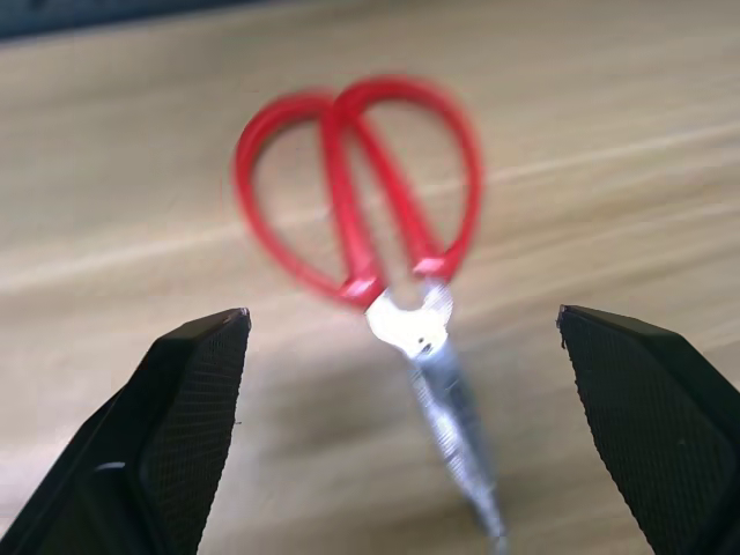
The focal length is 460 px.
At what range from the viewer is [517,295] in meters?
0.164

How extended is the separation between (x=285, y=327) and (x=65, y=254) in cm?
8.9

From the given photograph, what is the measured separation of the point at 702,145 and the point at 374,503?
0.644 ft

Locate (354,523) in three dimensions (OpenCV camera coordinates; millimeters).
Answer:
(-5, 76, 139)

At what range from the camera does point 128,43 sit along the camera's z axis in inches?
7.77

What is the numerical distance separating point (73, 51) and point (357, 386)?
192mm

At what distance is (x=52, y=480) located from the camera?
58 mm

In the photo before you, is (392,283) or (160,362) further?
(392,283)

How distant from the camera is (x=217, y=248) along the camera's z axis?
6.53 inches

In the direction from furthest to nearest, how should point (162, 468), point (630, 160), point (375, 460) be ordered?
point (630, 160) → point (375, 460) → point (162, 468)

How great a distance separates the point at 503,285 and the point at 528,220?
29mm

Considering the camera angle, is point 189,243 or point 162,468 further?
point 189,243

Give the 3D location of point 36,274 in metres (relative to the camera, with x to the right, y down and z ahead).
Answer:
(-0.124, -0.001, 0.165)

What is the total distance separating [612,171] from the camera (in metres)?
0.184

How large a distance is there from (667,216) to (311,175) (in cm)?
14.3

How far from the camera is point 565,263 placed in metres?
0.170

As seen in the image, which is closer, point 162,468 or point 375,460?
point 162,468

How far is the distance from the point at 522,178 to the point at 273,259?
102 mm

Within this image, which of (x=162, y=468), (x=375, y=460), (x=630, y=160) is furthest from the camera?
(x=630, y=160)

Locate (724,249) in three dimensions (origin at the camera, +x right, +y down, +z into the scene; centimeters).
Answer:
(13.9, -1.2, 17.5)

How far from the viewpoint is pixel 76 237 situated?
170 mm

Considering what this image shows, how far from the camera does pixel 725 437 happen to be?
0.058 metres

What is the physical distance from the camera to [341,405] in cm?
15.0
